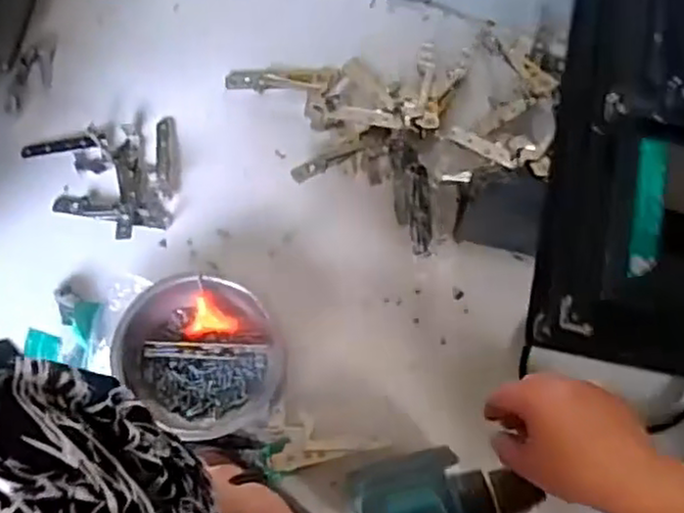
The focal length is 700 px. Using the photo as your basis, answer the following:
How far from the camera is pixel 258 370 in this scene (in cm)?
80.3

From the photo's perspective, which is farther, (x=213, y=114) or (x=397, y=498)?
(x=213, y=114)

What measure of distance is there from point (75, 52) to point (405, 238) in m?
0.499

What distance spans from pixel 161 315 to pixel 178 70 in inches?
13.01

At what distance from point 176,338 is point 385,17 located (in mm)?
513

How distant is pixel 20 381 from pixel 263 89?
610 millimetres

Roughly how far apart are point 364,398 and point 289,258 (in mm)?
197

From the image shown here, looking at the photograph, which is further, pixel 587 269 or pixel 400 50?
pixel 400 50

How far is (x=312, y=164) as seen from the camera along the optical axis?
871 millimetres

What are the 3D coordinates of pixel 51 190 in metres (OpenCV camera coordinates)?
(-0.361, -0.082, 0.872)

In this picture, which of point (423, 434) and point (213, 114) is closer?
point (423, 434)

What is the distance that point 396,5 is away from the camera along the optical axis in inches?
38.15

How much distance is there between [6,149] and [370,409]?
0.557 m

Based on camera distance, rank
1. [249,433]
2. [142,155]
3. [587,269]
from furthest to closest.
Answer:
[142,155] > [249,433] > [587,269]

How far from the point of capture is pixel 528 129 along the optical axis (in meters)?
0.934

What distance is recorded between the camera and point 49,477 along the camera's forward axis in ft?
1.181

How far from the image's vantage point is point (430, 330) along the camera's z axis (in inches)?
33.13

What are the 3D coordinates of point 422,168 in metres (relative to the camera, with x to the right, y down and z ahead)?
(0.100, -0.109, 0.876)

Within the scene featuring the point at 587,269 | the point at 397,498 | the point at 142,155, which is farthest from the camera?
the point at 142,155

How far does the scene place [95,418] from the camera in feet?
1.374

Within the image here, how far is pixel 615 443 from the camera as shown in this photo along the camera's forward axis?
425 mm

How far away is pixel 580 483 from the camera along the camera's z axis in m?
0.422

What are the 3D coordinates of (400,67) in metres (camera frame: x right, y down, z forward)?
(0.078, -0.251, 0.932)
